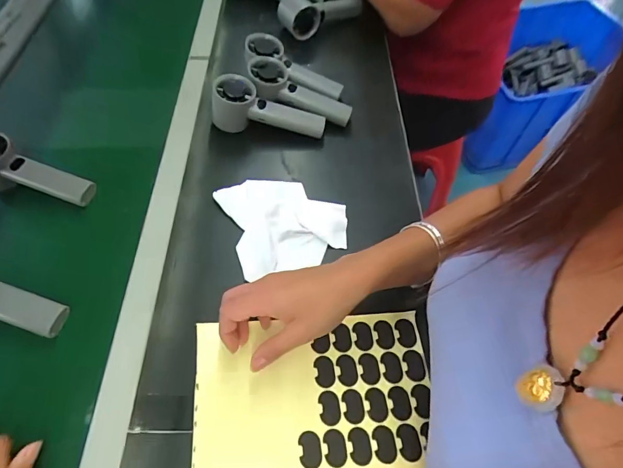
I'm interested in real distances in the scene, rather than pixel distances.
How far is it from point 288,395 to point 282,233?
18.0 centimetres

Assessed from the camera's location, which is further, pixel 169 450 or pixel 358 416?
pixel 358 416

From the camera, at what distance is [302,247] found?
18.18 inches

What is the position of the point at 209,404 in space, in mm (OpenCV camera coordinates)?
(-93, 155, 347)

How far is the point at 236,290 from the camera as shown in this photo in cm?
35.6

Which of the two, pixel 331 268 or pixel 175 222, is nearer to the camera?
pixel 331 268

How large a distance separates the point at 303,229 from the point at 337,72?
432 mm

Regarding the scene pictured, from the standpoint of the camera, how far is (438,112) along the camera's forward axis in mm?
901

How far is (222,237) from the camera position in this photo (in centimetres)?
45.8

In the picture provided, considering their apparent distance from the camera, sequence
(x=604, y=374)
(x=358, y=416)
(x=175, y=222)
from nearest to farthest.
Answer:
(x=604, y=374), (x=358, y=416), (x=175, y=222)

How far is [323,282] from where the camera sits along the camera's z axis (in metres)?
0.328

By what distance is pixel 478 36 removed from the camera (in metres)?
0.785

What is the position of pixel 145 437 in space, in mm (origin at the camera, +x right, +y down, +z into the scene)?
(-147, 179, 331)

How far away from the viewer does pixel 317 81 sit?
58.7cm

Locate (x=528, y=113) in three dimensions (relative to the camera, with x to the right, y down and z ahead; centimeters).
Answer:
(74.0, -41.2, 139.9)

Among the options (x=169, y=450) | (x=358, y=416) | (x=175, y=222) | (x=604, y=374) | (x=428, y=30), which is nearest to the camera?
(x=604, y=374)

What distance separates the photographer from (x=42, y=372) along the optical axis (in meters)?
0.402

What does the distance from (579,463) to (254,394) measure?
9.90 inches

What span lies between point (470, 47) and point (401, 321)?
0.639 meters

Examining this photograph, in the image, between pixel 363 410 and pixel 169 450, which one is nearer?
pixel 169 450

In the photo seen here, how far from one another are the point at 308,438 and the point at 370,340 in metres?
0.111

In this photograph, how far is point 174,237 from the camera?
0.455m

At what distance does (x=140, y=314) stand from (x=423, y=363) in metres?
0.297
